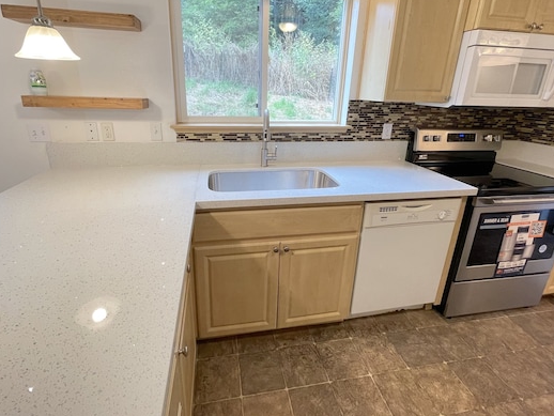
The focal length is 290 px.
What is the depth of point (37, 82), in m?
1.557
